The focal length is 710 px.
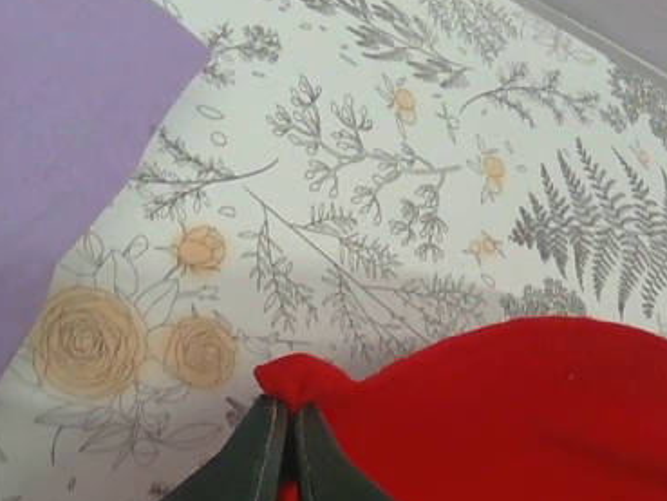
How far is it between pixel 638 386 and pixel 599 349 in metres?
0.031

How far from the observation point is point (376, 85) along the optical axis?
0.340m

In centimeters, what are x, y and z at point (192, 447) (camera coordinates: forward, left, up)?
(24.2, 5.0, -6.9)

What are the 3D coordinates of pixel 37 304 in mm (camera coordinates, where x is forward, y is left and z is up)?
(213, 91, -17)

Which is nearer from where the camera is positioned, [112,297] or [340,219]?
[112,297]

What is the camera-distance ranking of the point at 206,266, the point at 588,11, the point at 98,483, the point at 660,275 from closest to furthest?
the point at 98,483, the point at 206,266, the point at 660,275, the point at 588,11

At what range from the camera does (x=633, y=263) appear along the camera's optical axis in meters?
0.400

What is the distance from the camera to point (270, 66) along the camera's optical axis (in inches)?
12.26

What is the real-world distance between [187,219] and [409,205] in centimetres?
10.8

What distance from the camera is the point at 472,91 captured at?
374 mm

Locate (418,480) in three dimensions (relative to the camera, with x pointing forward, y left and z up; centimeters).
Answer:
(24.7, -3.0, -8.2)

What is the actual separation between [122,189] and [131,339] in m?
0.052

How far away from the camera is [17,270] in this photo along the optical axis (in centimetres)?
21.3

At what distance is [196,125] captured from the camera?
0.283 meters

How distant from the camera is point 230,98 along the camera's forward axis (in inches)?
11.64

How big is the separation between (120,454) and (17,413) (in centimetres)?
3.6

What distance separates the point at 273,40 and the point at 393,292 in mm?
120

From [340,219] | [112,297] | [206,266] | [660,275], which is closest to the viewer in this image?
[112,297]

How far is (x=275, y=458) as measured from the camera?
104 millimetres

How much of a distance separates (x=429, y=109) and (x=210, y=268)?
0.479ft

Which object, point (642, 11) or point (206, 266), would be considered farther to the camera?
point (642, 11)

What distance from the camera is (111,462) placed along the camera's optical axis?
0.226m

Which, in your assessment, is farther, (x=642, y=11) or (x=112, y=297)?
(x=642, y=11)
